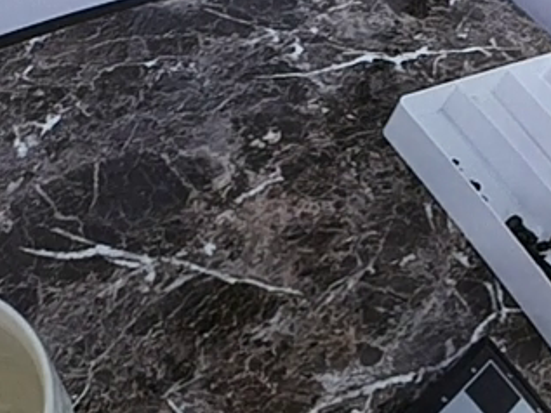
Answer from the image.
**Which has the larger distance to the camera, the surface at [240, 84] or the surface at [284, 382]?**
the surface at [240, 84]

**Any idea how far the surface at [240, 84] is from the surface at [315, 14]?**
approx. 134mm

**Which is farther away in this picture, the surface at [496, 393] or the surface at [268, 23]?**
the surface at [268, 23]

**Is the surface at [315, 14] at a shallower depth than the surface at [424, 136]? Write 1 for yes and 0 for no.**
0

